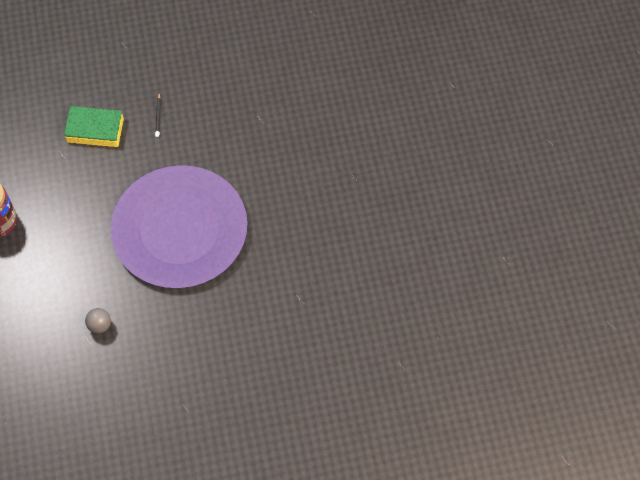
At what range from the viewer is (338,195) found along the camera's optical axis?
2.21m

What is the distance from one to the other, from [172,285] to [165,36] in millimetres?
523

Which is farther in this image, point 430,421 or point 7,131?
point 7,131

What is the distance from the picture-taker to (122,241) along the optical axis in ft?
7.08

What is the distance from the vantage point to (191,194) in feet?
7.24

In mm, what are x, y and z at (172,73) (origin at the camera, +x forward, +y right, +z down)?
(2321, -276, -311)

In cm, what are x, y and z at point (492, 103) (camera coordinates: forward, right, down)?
(229.7, 31.9, -25.2)

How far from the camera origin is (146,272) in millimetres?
2131

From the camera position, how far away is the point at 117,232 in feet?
7.09

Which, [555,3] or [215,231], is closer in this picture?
[215,231]

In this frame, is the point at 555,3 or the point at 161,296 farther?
the point at 555,3

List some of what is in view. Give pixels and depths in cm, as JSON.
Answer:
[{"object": "sponge", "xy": [94, 126], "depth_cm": 223.9}]

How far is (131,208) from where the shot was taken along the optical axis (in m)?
2.19

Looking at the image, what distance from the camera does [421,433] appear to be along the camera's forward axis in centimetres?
202.5

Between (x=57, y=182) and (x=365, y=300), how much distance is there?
593mm

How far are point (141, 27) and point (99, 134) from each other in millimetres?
260

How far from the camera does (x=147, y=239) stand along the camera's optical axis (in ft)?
7.11

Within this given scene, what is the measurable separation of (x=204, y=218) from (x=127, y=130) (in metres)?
0.23
